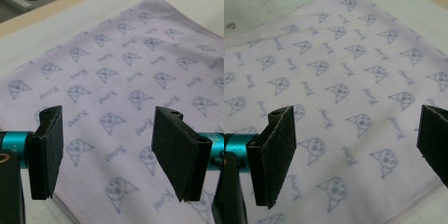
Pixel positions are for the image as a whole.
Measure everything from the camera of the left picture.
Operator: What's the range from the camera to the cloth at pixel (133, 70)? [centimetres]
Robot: 30.6
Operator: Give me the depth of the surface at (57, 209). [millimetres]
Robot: 184
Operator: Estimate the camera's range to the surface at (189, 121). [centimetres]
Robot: 25.7
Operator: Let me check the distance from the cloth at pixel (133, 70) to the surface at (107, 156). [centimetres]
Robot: 14.4
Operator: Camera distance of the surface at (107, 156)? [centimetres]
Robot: 22.1
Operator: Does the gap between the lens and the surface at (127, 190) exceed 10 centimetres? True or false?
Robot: True.
